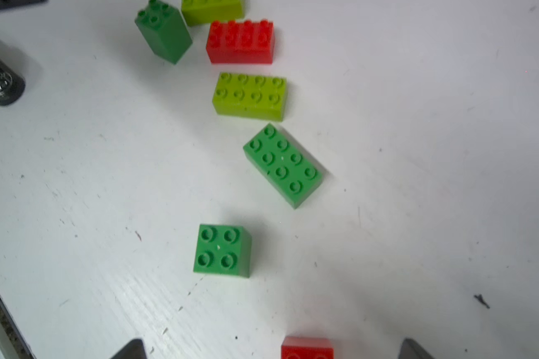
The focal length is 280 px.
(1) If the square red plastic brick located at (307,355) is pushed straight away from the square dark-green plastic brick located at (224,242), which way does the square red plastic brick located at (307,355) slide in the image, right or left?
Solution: right
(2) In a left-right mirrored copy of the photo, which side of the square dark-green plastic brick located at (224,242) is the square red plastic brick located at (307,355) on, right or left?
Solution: left
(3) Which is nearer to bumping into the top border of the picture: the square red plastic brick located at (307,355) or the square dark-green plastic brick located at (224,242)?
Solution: the square dark-green plastic brick
